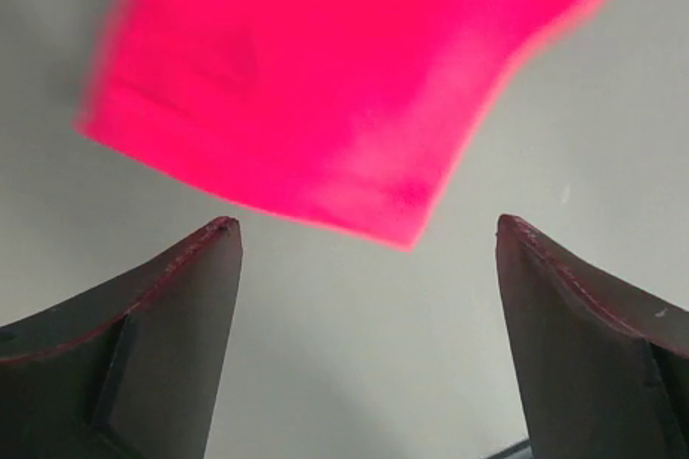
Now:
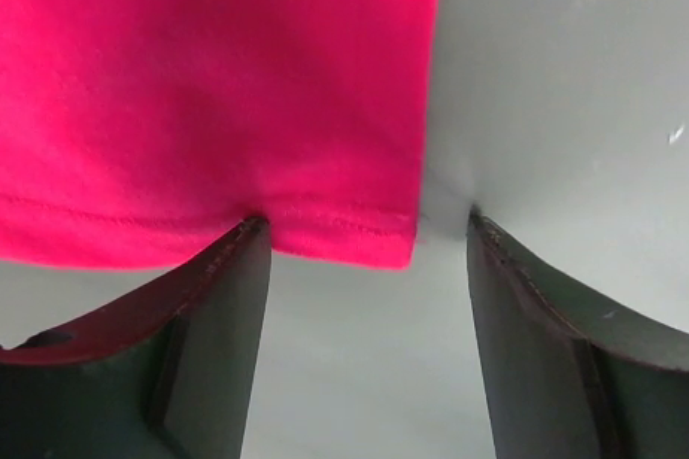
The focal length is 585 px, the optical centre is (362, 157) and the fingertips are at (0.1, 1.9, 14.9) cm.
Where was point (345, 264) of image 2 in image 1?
[366, 237]
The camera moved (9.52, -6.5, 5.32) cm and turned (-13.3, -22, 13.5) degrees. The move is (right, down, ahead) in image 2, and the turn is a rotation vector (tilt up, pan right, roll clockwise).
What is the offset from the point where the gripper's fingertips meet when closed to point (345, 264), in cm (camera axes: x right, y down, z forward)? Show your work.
In image 1: (366, 237)
Lens distortion: small
With the camera's turn undone = (366, 237) rotated by (13.3, 22, -13.5) degrees = (605, 69)
Disparity in x = 605 - 345 = 260 px
Pixels from centre = 605 - 362 = 243 px
Depth = (focal length * move right - pixels from centre * move ahead) / disparity = (585 * 9.52 - 243 * 5.32) / 260 = (5569.2 - 1292.76) / 260 = 4276.44 / 260 = 16.4 cm
Right of the camera = (x - centre x) * depth / focal length = (345 - 362) * 16.4 / 585 = -0.5 cm
Down from the camera = (y - centre y) * depth / focal length = (264 - 157) * 16.4 / 585 = 3.0 cm
From the fingertips = (right, down, depth) - fingertips = (-0.5, 3.0, 16.4) - (0.1, 1.9, 14.9) = (-0.6, 1.1, 1.5) cm
Is that point where the fingertips would close? no
